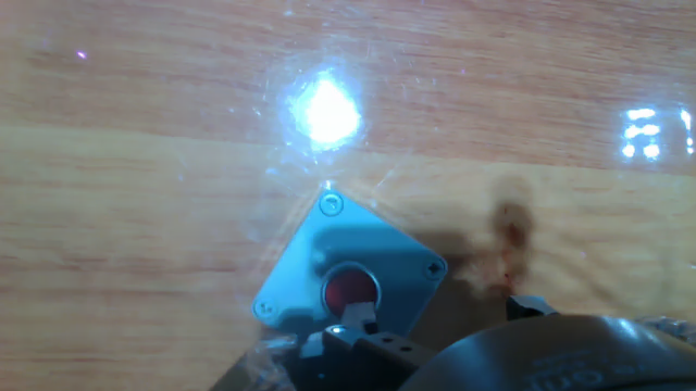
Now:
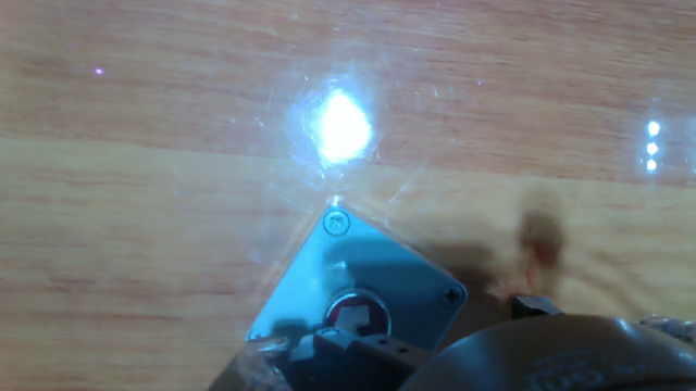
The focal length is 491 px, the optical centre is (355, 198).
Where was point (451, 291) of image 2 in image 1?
[434, 264]
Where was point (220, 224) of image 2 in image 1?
[221, 206]
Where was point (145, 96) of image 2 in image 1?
[149, 86]
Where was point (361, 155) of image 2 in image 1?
[351, 143]
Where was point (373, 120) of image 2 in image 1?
[362, 109]
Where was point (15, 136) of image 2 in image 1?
[27, 124]
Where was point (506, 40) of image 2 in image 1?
[485, 36]
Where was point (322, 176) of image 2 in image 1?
[315, 162]
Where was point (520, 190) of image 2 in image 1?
[497, 175]
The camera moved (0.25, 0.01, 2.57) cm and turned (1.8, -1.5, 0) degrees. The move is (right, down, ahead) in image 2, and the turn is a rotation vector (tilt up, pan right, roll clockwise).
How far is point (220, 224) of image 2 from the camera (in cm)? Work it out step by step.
In image 1: (221, 206)
Lens distortion: small
Corrected for the turn = (221, 206) rotated by (-1.8, 1.5, 0) degrees = (235, 221)
Disparity in x = 235 − 220 = 15 px
Pixels from centre = 235 − 355 = -120 px
Depth = (focal length × move right − pixels from centre × move ahead) ÷ disparity = (491 × 0.25 − (-120) × 2.57) ÷ 15 = (122.75 − (-308.4)) ÷ 15 = 431.15 ÷ 15 = 28.7 cm
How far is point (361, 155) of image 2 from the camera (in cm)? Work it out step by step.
In image 1: (351, 143)
Lens distortion: small
Corrected for the turn = (351, 143) rotated by (-1.8, 1.5, 0) degrees = (364, 159)
Disparity in y = 159 − 155 = 4 px, too small to triangulate
Estimated depth ≈ 29.8 cm
